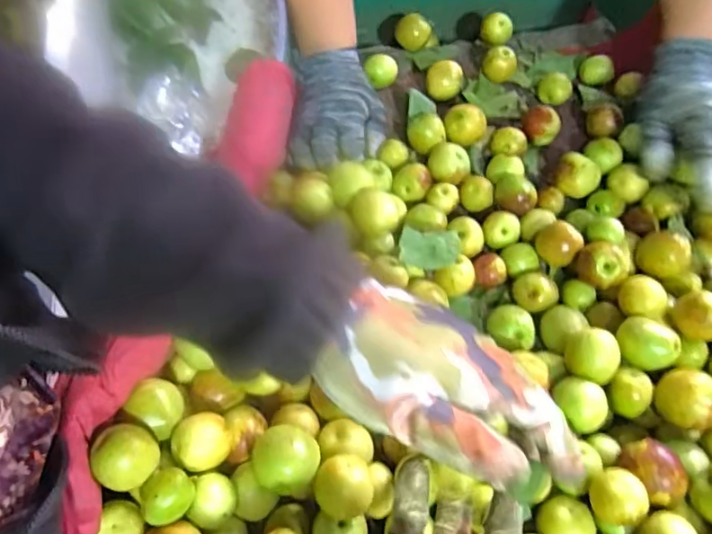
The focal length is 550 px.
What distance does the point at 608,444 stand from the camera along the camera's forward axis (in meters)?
0.389

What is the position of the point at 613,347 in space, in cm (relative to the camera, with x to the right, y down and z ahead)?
(19.1, 6.0, 40.5)

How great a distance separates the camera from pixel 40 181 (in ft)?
0.745

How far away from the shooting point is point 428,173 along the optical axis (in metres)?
0.510

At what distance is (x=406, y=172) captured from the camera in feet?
1.672

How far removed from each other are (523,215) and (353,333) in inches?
11.88

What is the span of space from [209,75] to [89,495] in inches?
17.85

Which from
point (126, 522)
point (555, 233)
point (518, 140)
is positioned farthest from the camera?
point (518, 140)

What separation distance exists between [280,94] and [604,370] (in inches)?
13.35

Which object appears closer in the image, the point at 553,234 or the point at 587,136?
the point at 553,234

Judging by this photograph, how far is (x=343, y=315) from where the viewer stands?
24.6 centimetres

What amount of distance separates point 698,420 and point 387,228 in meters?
0.267

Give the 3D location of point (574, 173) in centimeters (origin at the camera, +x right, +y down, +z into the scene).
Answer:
(20.5, -8.8, 51.2)

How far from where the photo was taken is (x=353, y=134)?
507 millimetres

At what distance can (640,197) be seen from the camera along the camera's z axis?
1.680 ft

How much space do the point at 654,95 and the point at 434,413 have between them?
406 mm

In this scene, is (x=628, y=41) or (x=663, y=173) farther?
(x=628, y=41)

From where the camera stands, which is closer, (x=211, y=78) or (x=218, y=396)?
(x=218, y=396)

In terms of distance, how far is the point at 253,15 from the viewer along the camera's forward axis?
2.119 ft

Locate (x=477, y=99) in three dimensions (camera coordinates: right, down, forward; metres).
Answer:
(0.129, -0.177, 0.577)

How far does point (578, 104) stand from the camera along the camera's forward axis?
583 millimetres

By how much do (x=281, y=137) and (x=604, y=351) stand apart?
12.33 inches

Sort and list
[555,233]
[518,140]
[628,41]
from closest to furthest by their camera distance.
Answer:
[555,233] → [518,140] → [628,41]
